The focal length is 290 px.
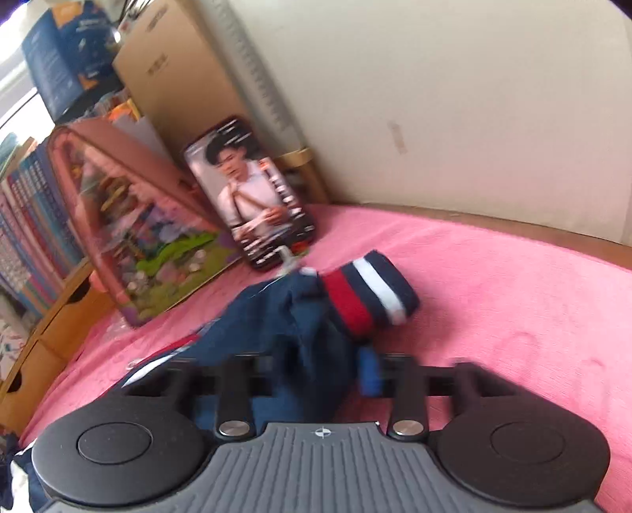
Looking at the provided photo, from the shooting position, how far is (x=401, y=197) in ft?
0.814

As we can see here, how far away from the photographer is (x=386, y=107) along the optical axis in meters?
0.190

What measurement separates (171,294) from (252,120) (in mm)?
204

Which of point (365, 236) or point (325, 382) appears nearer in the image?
point (325, 382)

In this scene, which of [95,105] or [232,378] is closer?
[232,378]

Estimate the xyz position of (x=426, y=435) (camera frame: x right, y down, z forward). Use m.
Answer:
(0.022, 0.035, 0.054)

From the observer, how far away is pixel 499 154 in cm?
15.4

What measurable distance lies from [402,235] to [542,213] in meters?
0.108

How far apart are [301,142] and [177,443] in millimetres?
279

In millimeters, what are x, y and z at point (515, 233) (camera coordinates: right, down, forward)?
(131, -27, 170)

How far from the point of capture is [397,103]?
18.1cm

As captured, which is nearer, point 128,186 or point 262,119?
point 128,186

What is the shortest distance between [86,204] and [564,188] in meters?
0.398

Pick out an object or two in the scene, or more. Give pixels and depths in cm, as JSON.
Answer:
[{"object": "navy sleeve", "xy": [284, 328], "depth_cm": 12.8}, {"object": "pink blanket", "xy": [514, 296], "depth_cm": 13.8}, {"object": "portrait card", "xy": [253, 193], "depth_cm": 26.3}]

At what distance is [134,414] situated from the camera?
0.052 m

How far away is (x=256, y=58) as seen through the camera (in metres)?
0.223

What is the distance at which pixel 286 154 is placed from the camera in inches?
10.80

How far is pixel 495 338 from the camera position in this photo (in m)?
0.128
